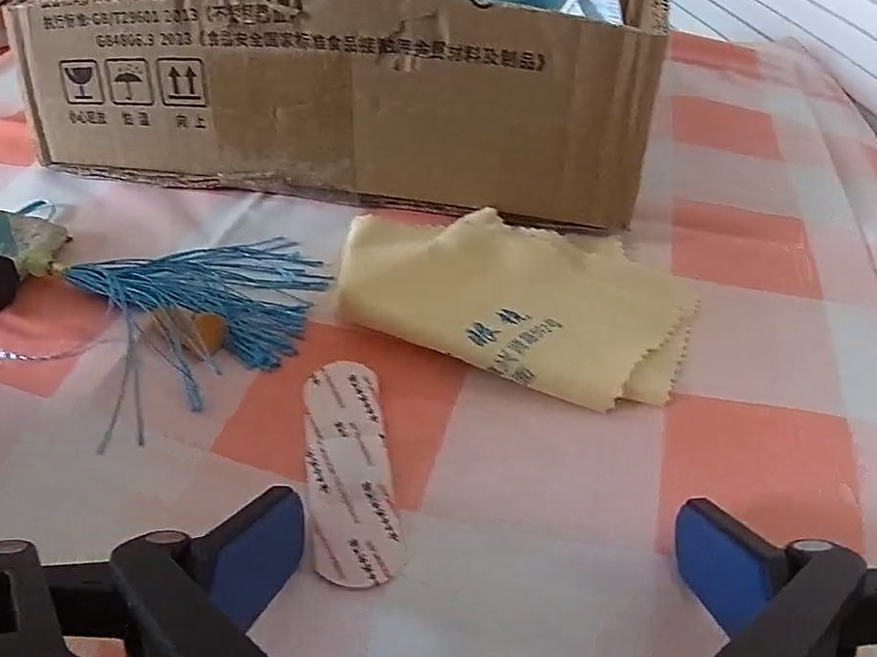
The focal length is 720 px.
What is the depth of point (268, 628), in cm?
13.8
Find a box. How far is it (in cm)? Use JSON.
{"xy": [372, 90], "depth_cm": 22.6}
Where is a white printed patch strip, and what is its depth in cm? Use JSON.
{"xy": [356, 530], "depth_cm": 16.0}
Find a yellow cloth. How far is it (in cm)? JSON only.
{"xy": [571, 321], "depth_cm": 21.2}
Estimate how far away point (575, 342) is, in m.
0.205
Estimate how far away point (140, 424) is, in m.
0.175
